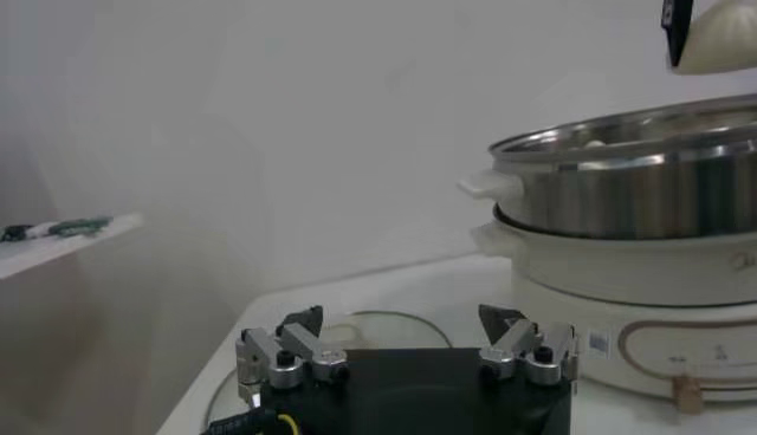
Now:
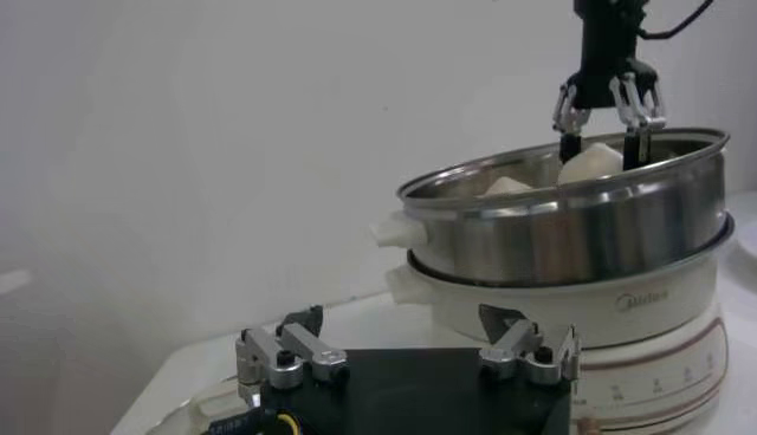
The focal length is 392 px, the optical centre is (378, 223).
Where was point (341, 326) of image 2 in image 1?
[413, 287]
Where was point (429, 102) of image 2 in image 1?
[511, 69]
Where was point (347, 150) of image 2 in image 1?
[425, 118]
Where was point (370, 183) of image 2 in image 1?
[446, 151]
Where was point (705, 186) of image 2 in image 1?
out of view
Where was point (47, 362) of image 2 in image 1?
[151, 302]
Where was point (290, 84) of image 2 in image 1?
[373, 51]
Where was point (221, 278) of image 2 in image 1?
[300, 237]
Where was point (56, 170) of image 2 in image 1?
[162, 131]
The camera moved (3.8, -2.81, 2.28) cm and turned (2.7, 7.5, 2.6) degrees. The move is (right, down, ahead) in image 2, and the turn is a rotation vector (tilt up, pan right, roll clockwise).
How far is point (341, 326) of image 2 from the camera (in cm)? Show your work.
Match in image 1: (413, 287)
Lens distortion: small
With the camera's turn undone = (413, 287) rotated by (-2.7, -7.5, -2.6) degrees = (365, 305)
Disparity in x = 365 - 341 = 24 px
Pixels from centre = 365 - 378 = -13 px
Depth = (focal length · move right - pixels from centre · move ahead) / disparity = (392 · 3.8 - (-13) · 2.28) / 24 = (1489.6 - (-29.64)) / 24 = 1519.24 / 24 = 63.3 cm
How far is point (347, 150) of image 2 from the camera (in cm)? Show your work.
Match in image 1: (425, 118)
Lens distortion: small
With the camera's turn undone = (425, 118) rotated by (-2.7, -7.5, -2.6) degrees = (369, 137)
Disparity in x = 369 - 347 = 22 px
Pixels from centre = 369 - 378 = -9 px
Depth = (focal length · move right - pixels from centre · move ahead) / disparity = (392 · 3.8 - (-9) · 2.28) / 22 = (1489.6 - (-20.52)) / 22 = 1510.12 / 22 = 68.6 cm
